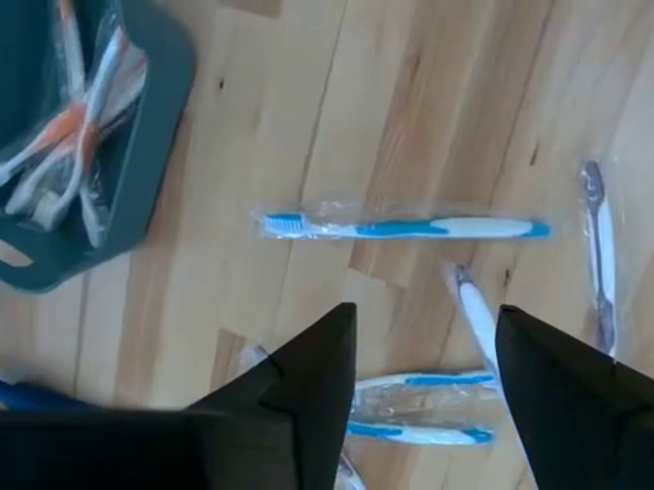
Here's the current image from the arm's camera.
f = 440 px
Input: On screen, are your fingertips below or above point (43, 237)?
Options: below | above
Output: below
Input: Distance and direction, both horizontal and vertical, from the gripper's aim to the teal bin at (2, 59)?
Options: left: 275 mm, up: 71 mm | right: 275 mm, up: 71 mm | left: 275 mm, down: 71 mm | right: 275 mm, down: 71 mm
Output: left: 275 mm, up: 71 mm
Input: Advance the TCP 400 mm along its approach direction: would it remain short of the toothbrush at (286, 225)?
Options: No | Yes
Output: No
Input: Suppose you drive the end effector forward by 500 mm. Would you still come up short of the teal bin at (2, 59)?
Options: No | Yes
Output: No
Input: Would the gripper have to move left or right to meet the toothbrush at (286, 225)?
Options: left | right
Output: left
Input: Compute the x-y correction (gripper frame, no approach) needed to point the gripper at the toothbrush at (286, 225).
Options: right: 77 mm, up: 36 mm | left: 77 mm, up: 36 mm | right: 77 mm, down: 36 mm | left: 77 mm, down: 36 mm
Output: left: 77 mm, down: 36 mm
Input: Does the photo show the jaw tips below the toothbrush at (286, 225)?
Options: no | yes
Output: yes
